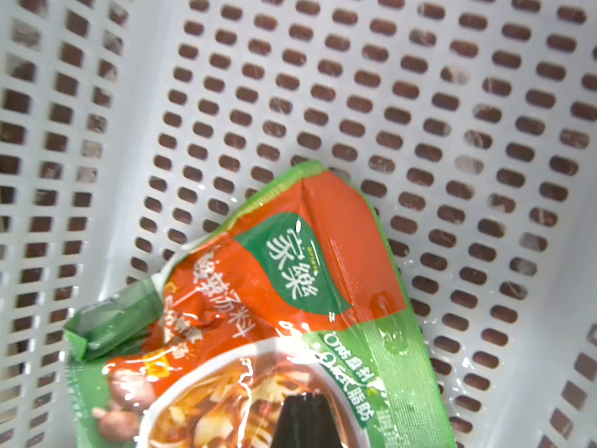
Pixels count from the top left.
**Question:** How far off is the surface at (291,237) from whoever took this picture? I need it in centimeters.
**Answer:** Roughly 11.8 centimeters.

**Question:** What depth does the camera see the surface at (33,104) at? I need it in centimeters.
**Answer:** 11.8 centimeters or so.

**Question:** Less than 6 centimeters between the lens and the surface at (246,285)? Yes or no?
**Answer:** no

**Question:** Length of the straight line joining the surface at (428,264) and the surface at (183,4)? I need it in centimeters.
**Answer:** That's roughly 14.6 centimeters.

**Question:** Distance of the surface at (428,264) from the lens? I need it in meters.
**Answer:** It's about 0.132 meters away.

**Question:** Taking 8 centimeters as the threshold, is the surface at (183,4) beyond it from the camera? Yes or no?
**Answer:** yes

